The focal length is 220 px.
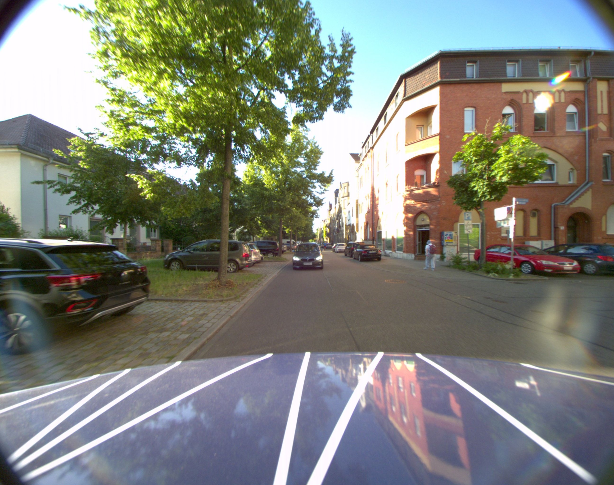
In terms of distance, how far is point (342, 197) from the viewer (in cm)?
5304

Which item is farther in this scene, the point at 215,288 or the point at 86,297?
the point at 215,288

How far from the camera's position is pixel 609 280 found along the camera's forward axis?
997cm

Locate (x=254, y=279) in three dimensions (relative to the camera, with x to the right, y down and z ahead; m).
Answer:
(-2.30, 1.47, 9.25)

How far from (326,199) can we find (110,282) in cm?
1597

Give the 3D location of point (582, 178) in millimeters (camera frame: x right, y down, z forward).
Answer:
(19815, -4805, 15586)

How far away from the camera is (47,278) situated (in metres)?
3.02

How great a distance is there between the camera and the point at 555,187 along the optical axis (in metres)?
15.6

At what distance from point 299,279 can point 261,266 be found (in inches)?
229

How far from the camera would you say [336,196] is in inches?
2523

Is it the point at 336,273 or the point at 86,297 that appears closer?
the point at 86,297

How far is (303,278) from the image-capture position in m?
9.97

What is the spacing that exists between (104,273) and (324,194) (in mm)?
18000

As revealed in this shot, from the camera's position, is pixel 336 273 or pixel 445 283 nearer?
pixel 445 283

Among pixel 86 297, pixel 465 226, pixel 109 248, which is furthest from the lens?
pixel 109 248

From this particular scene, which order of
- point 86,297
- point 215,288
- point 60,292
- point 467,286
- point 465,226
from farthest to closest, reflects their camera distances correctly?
point 465,226, point 467,286, point 215,288, point 86,297, point 60,292

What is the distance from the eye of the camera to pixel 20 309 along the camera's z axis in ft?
9.06

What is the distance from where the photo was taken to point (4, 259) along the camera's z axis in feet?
9.91

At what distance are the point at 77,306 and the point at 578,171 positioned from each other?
26.8 meters

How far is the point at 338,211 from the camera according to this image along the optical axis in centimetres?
6307

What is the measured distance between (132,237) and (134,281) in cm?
2042

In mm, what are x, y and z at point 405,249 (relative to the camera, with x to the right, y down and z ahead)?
(8009, 373, 17676)

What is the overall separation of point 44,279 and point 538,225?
955 inches
